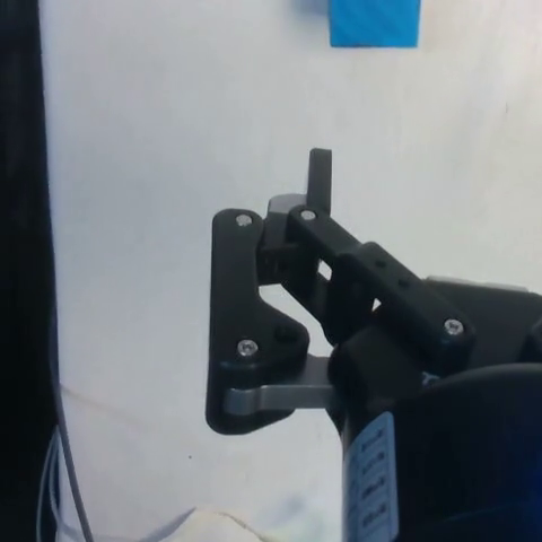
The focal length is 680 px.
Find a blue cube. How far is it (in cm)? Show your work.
Pixel: (376, 22)
Opposite edges: (330, 23), (419, 23)
Size in the image = 419 - 330 = 89 px
Real size ~ 4.8 cm
Distance = focal length * real size / size in the image = 680 * 4.8 / 89 = 36.7 cm
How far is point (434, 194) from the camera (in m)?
0.507
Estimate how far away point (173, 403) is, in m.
0.638
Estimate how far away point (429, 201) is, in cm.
51.1
